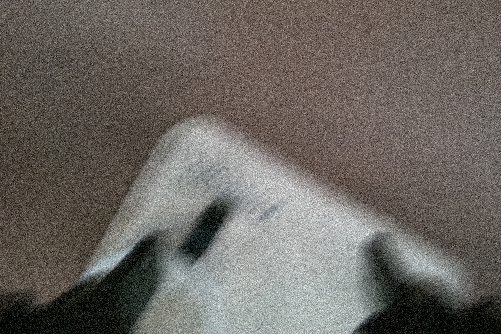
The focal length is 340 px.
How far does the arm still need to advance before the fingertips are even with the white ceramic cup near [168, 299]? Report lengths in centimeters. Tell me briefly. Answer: Close to 13.3cm.
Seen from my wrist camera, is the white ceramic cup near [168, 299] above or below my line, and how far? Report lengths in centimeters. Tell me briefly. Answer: Target offset 10.7cm down.
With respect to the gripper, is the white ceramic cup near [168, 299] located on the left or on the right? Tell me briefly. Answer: Left, no doubt.
